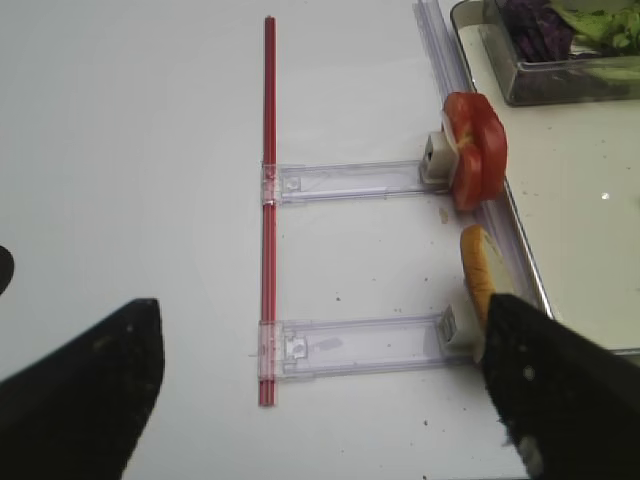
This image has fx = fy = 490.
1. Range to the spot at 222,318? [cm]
Relative to the camera, the spot at 222,318 sits at a depth of 34.6 centimetres.
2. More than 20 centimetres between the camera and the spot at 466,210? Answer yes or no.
Yes.
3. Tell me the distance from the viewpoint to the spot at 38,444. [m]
The spot at 38,444 has a depth from the camera of 0.071 metres.
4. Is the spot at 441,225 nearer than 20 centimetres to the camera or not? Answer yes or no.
No.
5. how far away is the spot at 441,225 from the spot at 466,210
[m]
Between the spot at 466,210 and the spot at 441,225, the distance is 0.025 metres.
